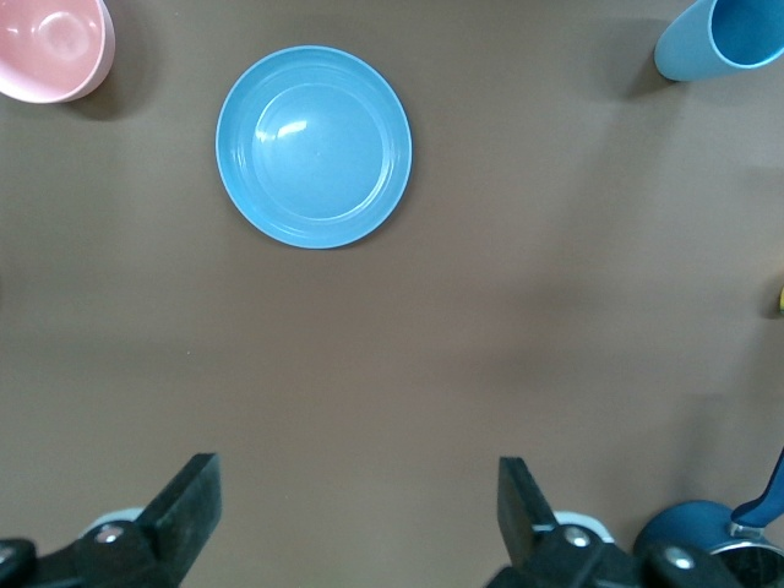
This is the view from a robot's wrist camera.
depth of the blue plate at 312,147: 19.6in
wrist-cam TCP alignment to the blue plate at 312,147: left: 2.9in; up: 6.9in
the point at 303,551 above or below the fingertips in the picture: below
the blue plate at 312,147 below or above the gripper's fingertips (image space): above
